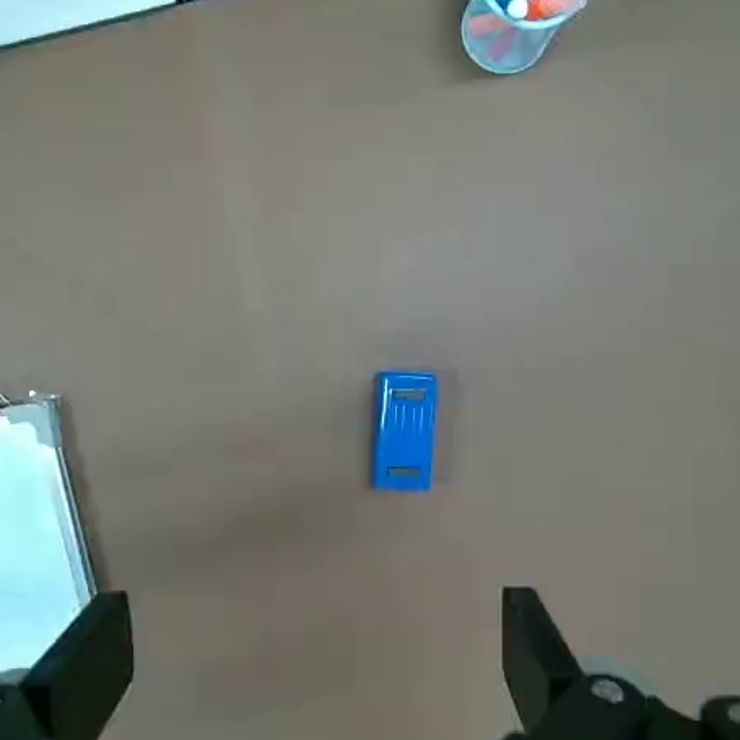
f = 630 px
Query: Can you confirm the jaws are lined up with the bright blue rectangular eraser to within 2.7 centimeters? Write 1 for yes and 0 for no.
Result: 0
Query: How far to go forward till I'm level with the bright blue rectangular eraser (cm)? Number only.
Result: 40.9
